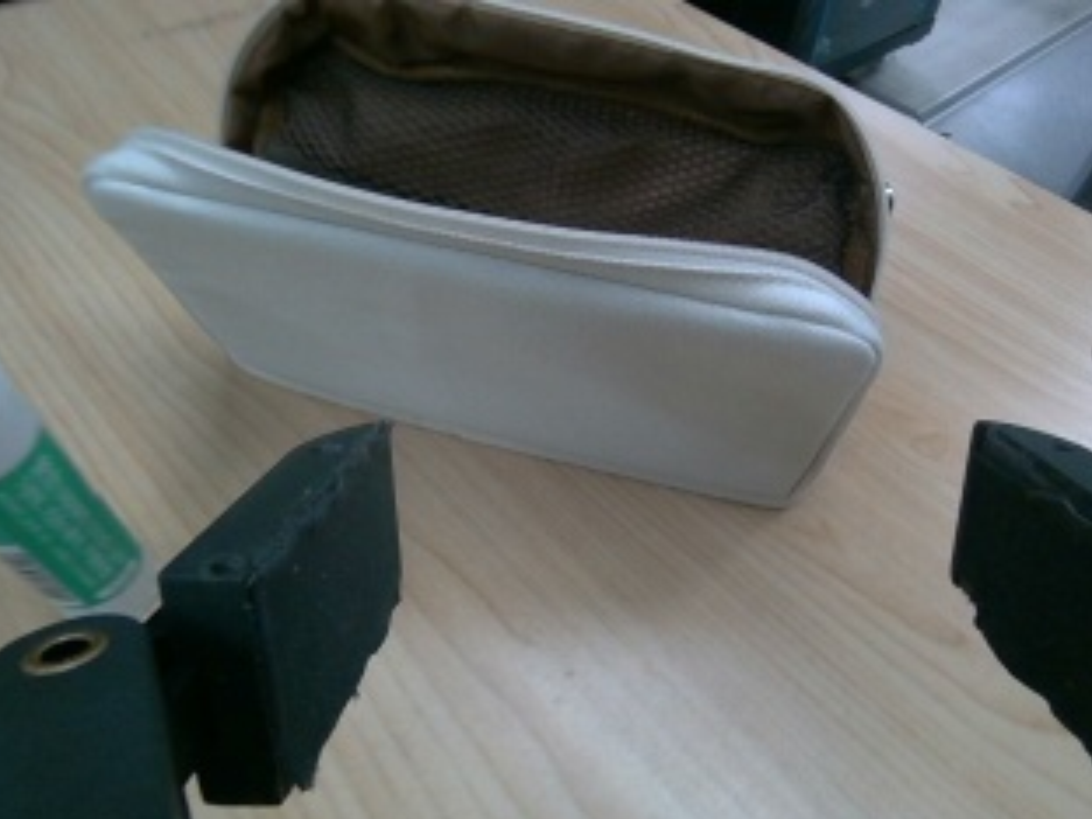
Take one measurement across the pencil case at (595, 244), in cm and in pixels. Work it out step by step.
Real span: about 17.9 cm
Edge pixels: (135, 134), (873, 312)
Apparent span = sqrt((873 - 135)^2 + (312 - 134)^2) = 759 px
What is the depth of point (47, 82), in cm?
37.2
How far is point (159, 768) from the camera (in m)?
0.050
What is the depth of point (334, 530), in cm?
7.9
